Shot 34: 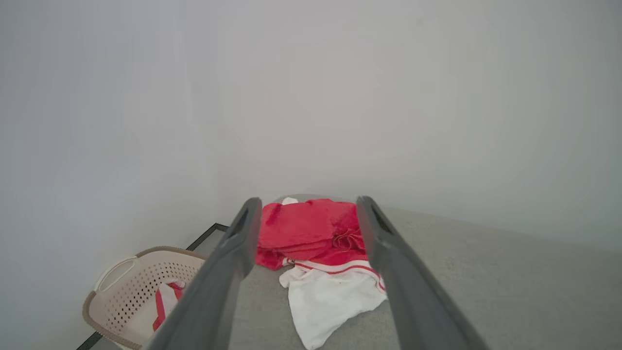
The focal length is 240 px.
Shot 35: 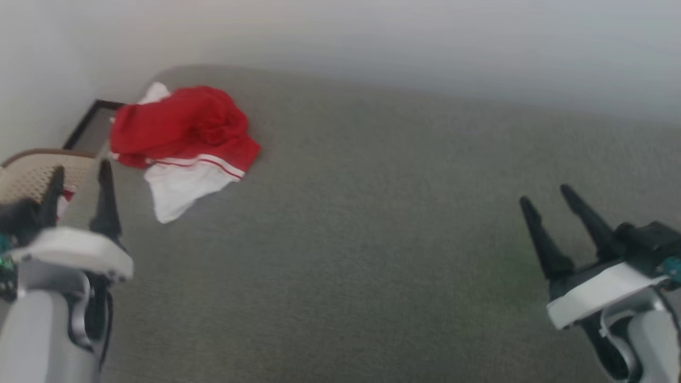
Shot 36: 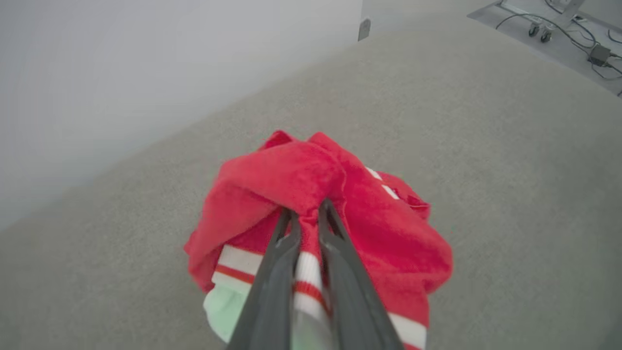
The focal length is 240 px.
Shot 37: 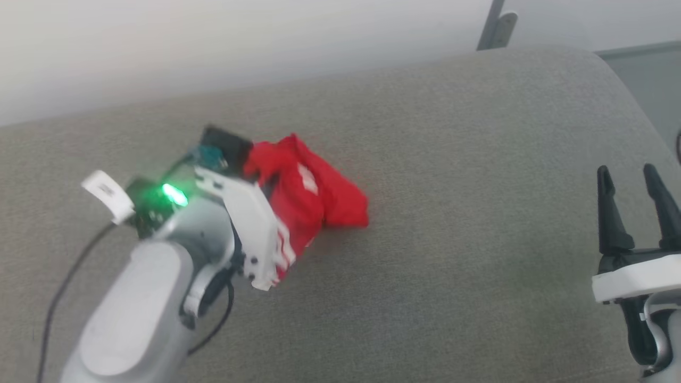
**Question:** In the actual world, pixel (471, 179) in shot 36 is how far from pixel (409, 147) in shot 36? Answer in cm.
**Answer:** 8.0

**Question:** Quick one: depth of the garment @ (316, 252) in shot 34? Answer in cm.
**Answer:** 32.2

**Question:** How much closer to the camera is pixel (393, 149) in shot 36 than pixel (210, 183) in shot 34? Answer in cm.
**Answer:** 54.7

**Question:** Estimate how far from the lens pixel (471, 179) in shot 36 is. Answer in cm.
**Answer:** 28.1

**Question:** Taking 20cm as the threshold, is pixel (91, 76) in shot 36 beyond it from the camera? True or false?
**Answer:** true

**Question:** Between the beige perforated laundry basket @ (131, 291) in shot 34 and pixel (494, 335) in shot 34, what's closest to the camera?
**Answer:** pixel (494, 335) in shot 34

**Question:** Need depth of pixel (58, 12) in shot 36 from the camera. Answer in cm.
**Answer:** 27.7

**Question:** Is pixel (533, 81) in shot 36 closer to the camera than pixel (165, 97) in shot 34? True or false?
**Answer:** true

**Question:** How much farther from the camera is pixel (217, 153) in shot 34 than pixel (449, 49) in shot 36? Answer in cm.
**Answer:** 32.2

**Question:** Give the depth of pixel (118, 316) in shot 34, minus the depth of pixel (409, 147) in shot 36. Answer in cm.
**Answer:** 26.3

